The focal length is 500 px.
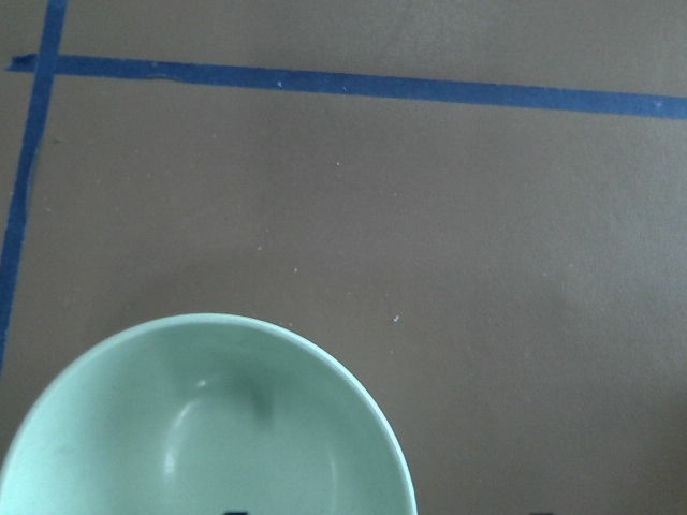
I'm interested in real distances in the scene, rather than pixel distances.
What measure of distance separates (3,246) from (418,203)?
0.622 ft

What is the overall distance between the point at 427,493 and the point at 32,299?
0.193 m

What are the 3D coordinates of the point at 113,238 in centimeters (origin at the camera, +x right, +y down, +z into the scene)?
(-10.5, -0.8, 22.5)

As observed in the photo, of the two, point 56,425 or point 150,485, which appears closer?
point 56,425

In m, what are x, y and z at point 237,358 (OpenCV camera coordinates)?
(-0.044, 0.042, 0.202)

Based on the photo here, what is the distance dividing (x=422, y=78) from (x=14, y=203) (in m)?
0.196

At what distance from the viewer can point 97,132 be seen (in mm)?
231

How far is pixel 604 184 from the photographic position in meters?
0.217

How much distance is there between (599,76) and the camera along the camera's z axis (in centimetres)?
22.2

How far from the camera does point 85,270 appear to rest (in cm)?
22.4

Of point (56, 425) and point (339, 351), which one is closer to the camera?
point (56, 425)

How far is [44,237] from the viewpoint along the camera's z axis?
22.6cm

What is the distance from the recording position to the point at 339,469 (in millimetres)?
204

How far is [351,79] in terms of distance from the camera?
0.746 ft

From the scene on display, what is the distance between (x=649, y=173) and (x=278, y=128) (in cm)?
16.5

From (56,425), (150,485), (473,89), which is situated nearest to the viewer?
(56,425)

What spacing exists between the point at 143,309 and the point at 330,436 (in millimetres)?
99

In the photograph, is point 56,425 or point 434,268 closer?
point 56,425

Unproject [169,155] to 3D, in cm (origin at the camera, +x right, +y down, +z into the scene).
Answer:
(-8.1, -4.6, 22.8)

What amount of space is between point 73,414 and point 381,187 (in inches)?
5.96

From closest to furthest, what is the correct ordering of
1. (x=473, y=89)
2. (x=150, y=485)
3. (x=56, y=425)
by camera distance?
(x=56, y=425), (x=150, y=485), (x=473, y=89)

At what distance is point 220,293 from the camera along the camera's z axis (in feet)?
0.721

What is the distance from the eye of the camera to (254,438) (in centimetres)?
21.0
